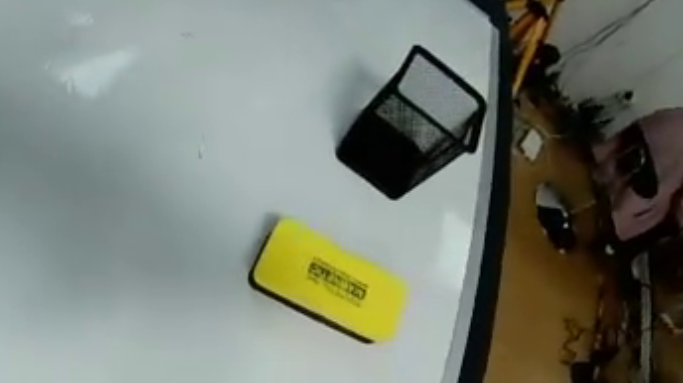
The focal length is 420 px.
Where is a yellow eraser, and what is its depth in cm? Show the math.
Location: (326, 282)
Edges: (262, 248), (400, 317)
Size in the image = √((400 - 262)² + (317 - 248)²) = 154 px
Real size ≈ 11.2 cm
Depth = focal length · real size / size in the image = 420 · 11.2 / 154 = 30.5 cm
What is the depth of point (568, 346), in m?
1.574
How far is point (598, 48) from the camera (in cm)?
191.2
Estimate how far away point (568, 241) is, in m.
1.766
